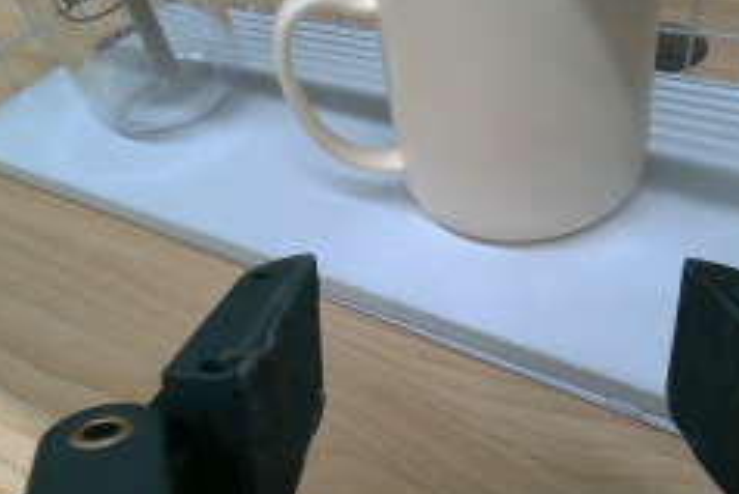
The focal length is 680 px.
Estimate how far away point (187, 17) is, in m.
0.264
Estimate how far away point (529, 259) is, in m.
0.215
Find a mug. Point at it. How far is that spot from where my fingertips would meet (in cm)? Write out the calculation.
Where the fingertips would meet: at (495, 337), depth ≈ 11.2 cm
Mug: at (510, 1), depth ≈ 16.1 cm
Forward = object depth - fingertip depth = 16.1 - 11.2 = 4.9 cm
Right of the fingertips ≈ 0.8 cm
Down from the fingertips ≈ -7.7 cm
Distance = √(forward² + right² + down²) = √(4.9² + 0.8² + (-7.7)²) = 9.2 cm
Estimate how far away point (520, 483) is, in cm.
18.2
